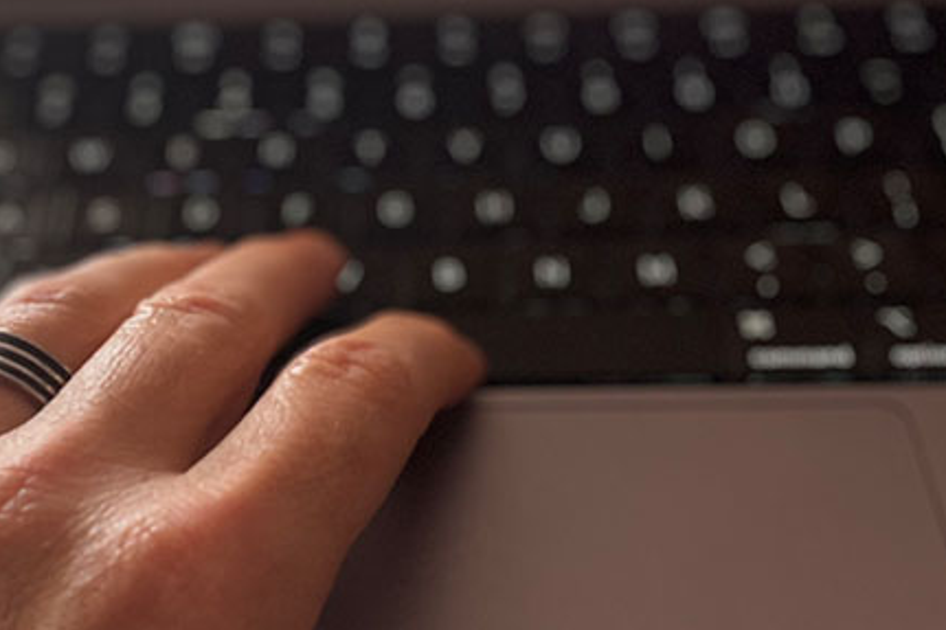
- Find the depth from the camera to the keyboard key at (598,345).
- Around 42.1 cm.
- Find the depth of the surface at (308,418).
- Around 36.2 cm.
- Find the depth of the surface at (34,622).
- Around 32.9 cm.
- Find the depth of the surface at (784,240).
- Around 43.9 cm.
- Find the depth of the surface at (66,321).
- Around 39.6 cm.
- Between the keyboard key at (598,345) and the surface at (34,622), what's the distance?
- Around 13.3 cm.
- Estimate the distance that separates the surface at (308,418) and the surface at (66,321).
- Around 5.5 cm.
